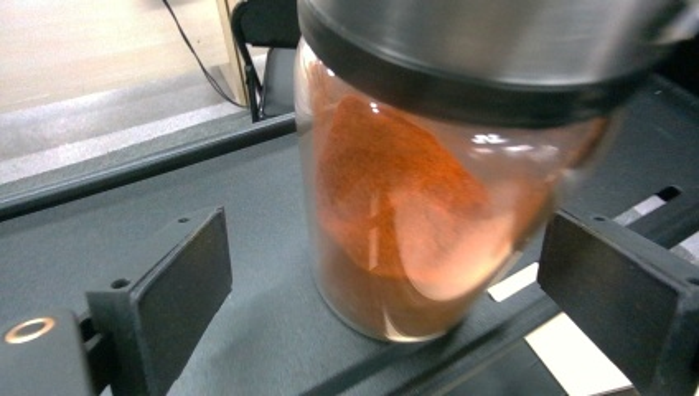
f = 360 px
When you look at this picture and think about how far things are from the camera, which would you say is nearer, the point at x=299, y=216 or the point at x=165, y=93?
The point at x=299, y=216 is closer to the camera.
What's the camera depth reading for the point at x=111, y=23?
It's roughly 4.4 feet from the lens.
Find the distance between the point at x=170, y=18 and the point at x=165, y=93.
It's about 1.1 feet.
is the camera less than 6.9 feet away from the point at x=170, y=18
yes
